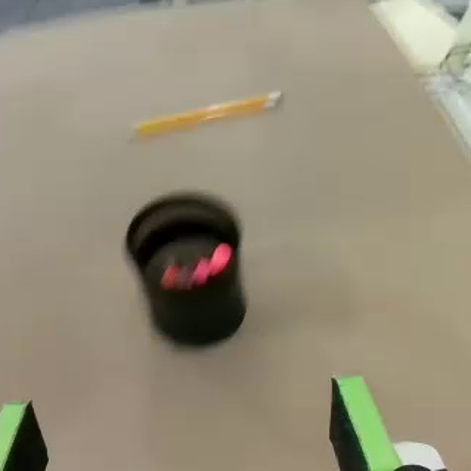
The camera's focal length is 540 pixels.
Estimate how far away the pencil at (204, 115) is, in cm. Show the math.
Actual size ≈ 17.1 cm
Edge pixels: (136, 131), (280, 99)
Size in the image = sqrt((280 - 136)^2 + (131 - 99)^2) = 148 px
Distance from the camera = focal length * actual size / size in the image = 540 * 17.1 / 148 = 62.4 cm
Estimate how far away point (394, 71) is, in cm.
61.3
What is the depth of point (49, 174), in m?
0.577
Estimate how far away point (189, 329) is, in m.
0.406
